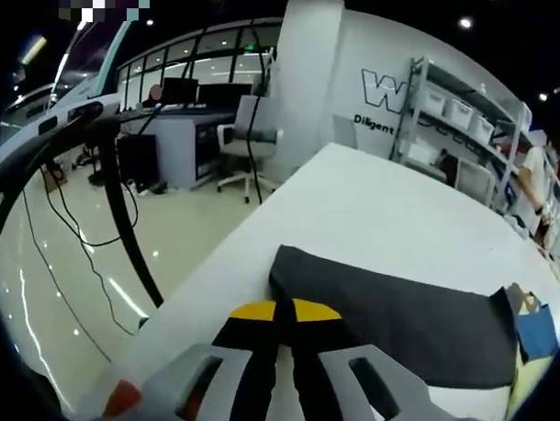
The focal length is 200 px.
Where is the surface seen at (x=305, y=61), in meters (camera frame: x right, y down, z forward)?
(0.259, -1.668, 1.699)

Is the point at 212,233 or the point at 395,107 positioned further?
the point at 395,107

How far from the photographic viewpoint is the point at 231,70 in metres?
2.557

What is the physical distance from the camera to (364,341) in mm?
105

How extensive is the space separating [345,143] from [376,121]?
0.815 metres

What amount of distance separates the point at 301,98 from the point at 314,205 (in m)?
2.059

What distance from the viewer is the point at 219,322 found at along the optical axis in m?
0.111

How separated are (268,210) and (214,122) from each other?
1657 millimetres

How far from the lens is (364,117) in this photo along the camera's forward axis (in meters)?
2.007

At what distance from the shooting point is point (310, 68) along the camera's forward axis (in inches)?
67.86

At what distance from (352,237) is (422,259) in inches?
4.05

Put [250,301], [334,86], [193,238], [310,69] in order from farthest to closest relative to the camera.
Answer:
[334,86] → [310,69] → [193,238] → [250,301]

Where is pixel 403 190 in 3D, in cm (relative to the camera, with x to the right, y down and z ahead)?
(30.8, -5.1, 41.7)

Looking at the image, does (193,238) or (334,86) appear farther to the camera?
(334,86)

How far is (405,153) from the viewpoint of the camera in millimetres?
1519

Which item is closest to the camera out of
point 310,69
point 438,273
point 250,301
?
point 250,301

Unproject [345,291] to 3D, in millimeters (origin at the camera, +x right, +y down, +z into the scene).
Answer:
(53, 67, 144)

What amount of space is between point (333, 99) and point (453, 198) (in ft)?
6.564

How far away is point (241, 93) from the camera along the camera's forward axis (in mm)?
2352

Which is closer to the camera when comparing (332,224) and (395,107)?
(332,224)

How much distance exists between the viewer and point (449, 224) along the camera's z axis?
0.977 ft

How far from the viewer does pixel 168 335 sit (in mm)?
93

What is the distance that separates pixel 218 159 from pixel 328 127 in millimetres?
1237
